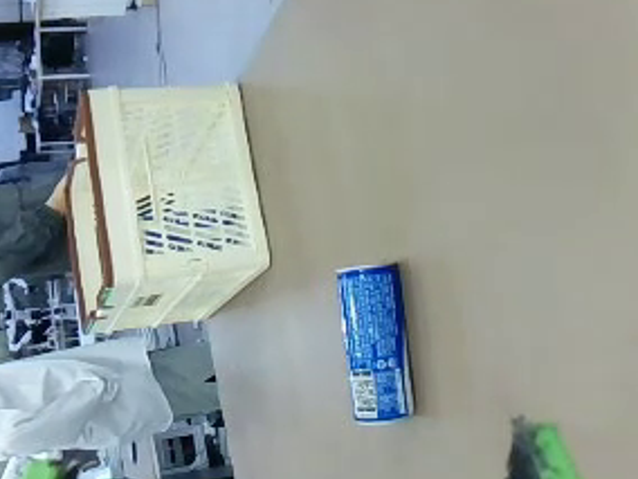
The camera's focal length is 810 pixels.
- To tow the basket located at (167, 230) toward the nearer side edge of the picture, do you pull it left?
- yes
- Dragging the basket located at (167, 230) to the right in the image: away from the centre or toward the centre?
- toward the centre
